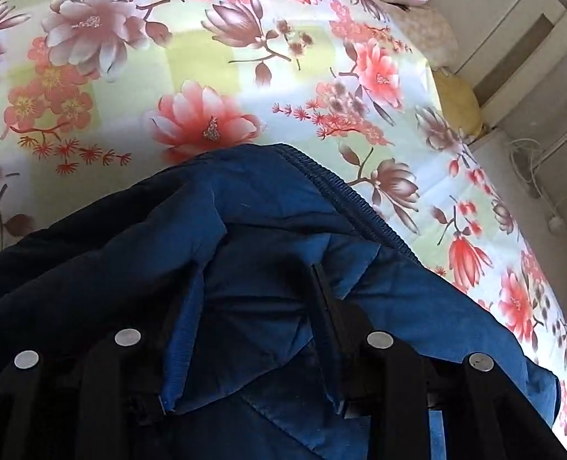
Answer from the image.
point-to-point distance the nightstand at column 525, row 180–the floral quilt at column 86, row 74 ... 97.9 centimeters
farther of the spot at column 269, row 62 and the spot at column 439, row 193 ... The spot at column 439, row 193
depth of the spot at column 203, row 259 ... 10.8 centimeters
